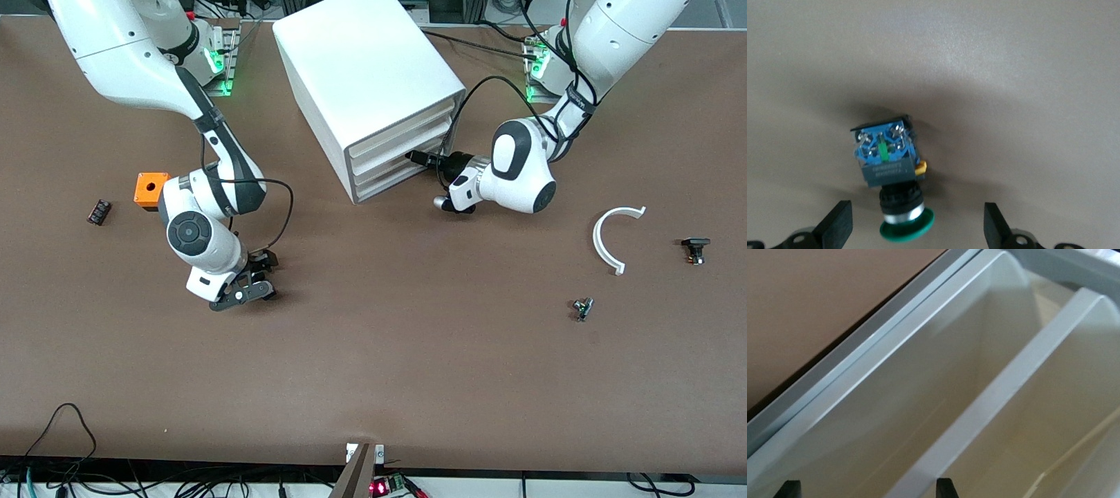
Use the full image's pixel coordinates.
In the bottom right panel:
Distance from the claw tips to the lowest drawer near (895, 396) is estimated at 69 millimetres.
